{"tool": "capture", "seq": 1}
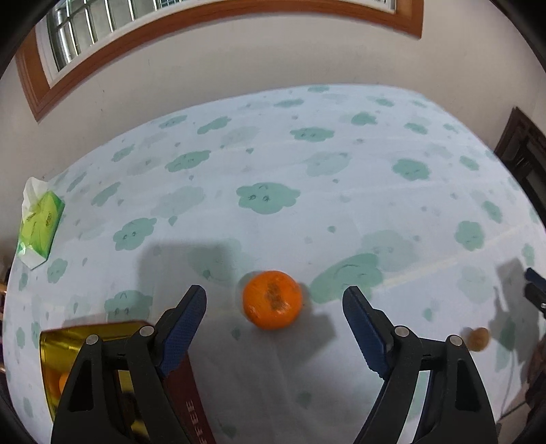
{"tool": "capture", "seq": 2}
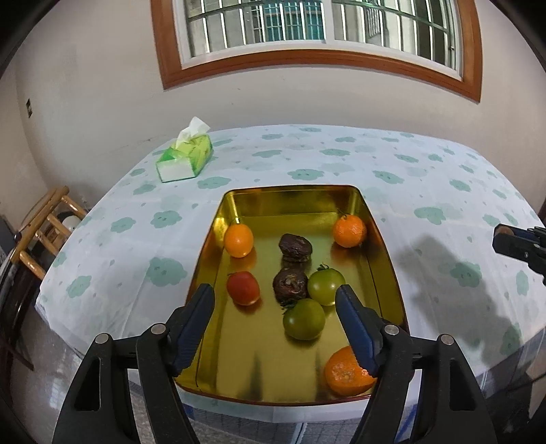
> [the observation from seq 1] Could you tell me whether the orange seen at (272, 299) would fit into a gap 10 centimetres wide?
yes
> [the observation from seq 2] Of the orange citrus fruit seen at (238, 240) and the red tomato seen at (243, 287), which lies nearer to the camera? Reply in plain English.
I'd say the red tomato.
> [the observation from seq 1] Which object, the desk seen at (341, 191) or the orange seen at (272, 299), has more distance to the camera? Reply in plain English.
Probably the desk.
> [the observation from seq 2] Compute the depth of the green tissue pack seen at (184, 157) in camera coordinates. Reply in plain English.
38.4 centimetres or so.
